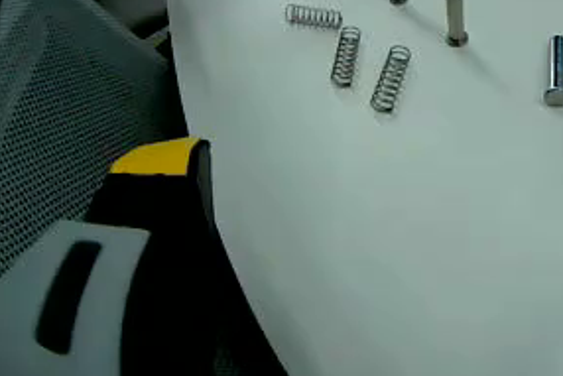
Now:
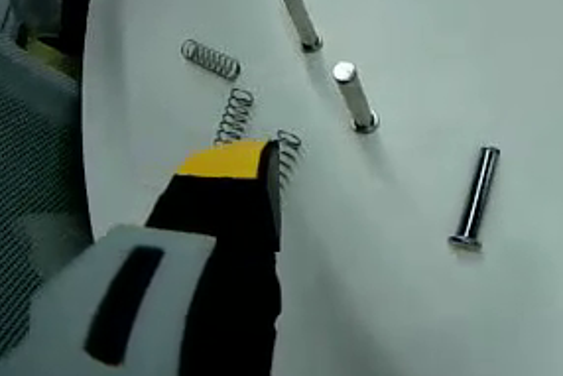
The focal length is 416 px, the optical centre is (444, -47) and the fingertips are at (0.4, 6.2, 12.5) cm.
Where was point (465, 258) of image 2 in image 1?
[554, 113]
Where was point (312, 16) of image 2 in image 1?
out of view
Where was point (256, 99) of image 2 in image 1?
[362, 37]
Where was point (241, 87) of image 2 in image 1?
[346, 32]
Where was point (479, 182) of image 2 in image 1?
[554, 57]
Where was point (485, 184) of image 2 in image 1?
[559, 58]
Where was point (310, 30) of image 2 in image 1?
out of view
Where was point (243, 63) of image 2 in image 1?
[343, 15]
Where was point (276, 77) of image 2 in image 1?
[375, 22]
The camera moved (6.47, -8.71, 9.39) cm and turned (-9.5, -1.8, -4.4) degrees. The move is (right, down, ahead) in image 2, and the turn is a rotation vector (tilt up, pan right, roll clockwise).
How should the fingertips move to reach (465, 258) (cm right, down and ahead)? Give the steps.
Match in image 1: (554, 113)
Lens distortion: too large to triangulate
Estimated depth ≈ 16.9 cm
Right of the camera ≈ 1.1 cm
Down from the camera ≈ 15.5 cm
Offset = (right, down, depth) - fingertips = (1.1, 15.5, 16.9) - (0.4, 6.2, 12.5) = (0.7, 9.3, 4.4) cm
Would closing now pinch that exact spot? no
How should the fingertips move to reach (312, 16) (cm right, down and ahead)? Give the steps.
Match in image 1: out of view, so can't triangulate
Estimated depth ≈ 29.9 cm
Right of the camera ≈ -9.9 cm
Down from the camera ≈ 4.8 cm
Offset = (right, down, depth) - fingertips = (-9.9, 4.8, 29.9) - (0.4, 6.2, 12.5) = (-10.3, -1.4, 17.4) cm
Would closing now pinch that exact spot? no
